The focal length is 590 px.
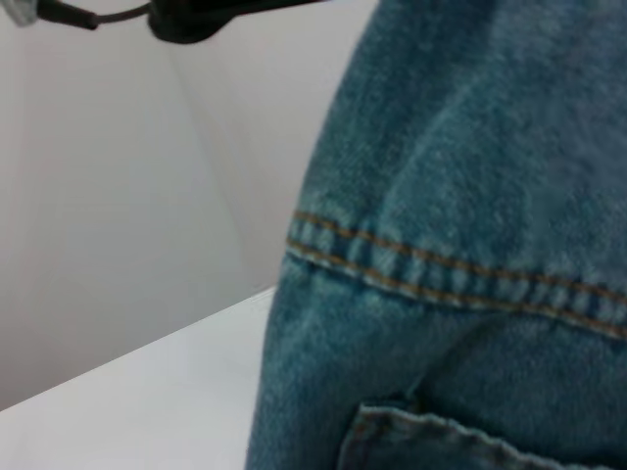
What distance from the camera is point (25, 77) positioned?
1113 millimetres

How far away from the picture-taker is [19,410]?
0.62 meters

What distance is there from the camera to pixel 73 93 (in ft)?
3.80

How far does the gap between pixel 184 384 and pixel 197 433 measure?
8.9 cm

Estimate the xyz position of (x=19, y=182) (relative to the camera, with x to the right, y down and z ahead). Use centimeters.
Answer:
(-58.1, -10.4, 115.6)

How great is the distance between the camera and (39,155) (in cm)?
115.9

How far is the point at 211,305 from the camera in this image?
1421mm

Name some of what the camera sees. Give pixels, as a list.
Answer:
- shorts (470, 196)

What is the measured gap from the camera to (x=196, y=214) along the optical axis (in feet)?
4.42

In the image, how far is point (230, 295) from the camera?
1.44 meters

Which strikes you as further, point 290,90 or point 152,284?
point 152,284

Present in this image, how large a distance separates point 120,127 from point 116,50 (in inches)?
5.89

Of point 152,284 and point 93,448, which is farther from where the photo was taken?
point 152,284

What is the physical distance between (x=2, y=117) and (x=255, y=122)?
51.4 cm

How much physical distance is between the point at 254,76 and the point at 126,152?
46.7 centimetres

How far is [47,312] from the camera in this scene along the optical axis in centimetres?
124.7

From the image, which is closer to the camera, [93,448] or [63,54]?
[93,448]

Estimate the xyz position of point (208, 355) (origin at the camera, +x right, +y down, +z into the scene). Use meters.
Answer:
(-0.115, 0.123, 0.611)
